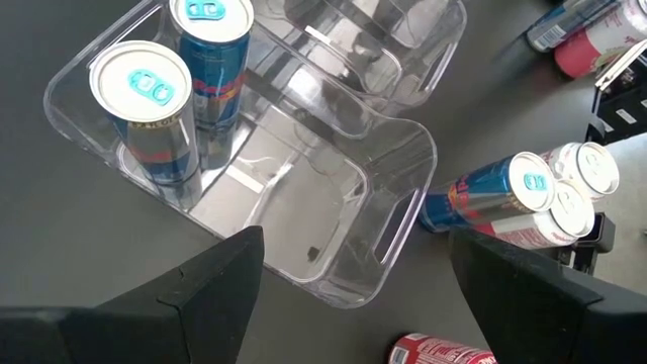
depth of pixel (x=565, y=269)	0.073 metres
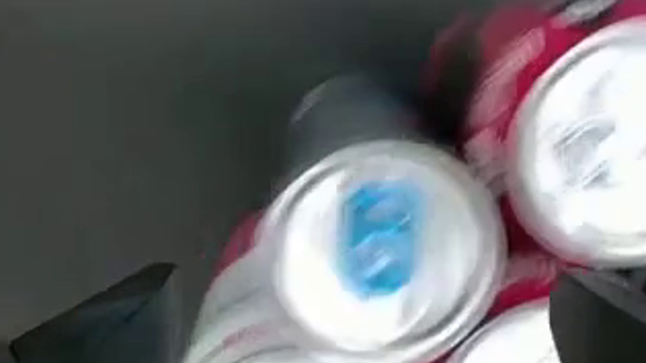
depth of pixel (x=89, y=103)	0.276 metres
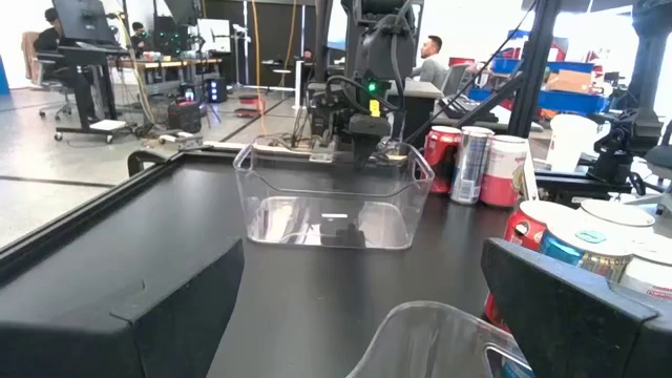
depth of pixel (x=195, y=232)	0.466 metres
